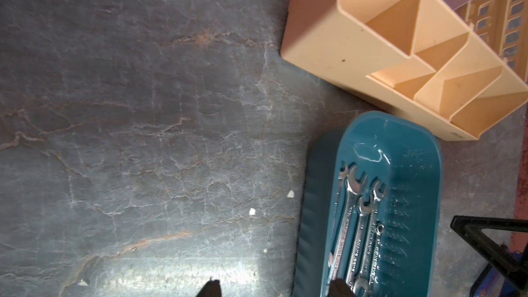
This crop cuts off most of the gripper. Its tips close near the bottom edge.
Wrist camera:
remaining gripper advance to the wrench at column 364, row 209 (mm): 171
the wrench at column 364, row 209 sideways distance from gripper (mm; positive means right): 119
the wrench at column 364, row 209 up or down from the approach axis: down
